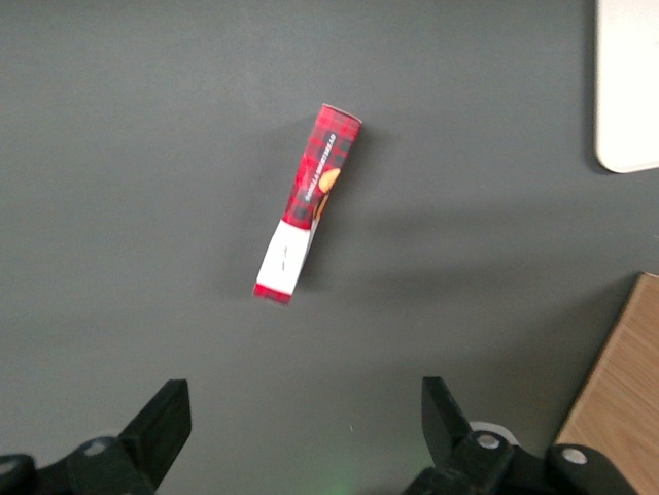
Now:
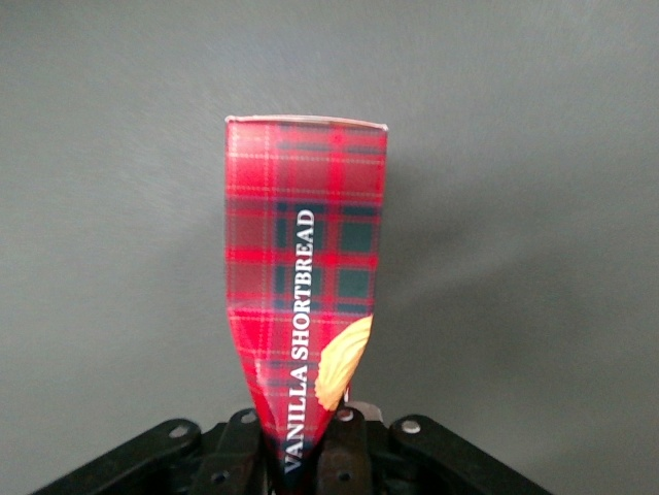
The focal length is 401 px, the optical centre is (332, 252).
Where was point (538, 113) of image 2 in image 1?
[438, 115]
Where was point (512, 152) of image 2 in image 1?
[422, 129]
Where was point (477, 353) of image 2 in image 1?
[381, 220]
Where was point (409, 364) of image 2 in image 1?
[348, 217]
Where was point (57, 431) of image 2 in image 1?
[166, 204]
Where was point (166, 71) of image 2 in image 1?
[275, 41]
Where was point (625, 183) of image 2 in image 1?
[468, 159]
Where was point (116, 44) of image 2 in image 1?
[255, 20]
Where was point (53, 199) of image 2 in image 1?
[200, 85]
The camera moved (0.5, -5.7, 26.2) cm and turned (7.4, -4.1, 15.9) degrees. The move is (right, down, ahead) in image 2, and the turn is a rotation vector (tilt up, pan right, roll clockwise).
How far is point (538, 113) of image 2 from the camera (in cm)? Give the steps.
Same point in image 1: (438, 115)
Lens distortion: small
Corrected for the turn = (438, 115) rotated by (-7.4, 4.1, -15.9) degrees = (430, 141)
Parallax in x = 430 - 538 = -108 px
Pixels from centre = 430 - 332 = 98 px
Depth = (focal length * move right - pixels from centre * move ahead) / parallax = (401 * 0.5 - 98 * 26.2) / (-108) = (200.5 - 2567.6) / (-108) = -2367.1 / (-108) = 21.9 cm
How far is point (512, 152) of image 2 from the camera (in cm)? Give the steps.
Same point in image 1: (422, 129)
Lens distortion: small
Corrected for the turn = (422, 129) rotated by (-7.4, 4.1, -15.9) degrees = (419, 159)
Parallax in x = 419 - 512 = -93 px
Pixels from centre = 419 - 332 = 87 px
Depth = (focal length * move right - pixels from centre * move ahead) / parallax = (401 * 0.5 - 87 * 26.2) / (-93) = (200.5 - 2279.4) / (-93) = -2078.9 / (-93) = 22.4 cm
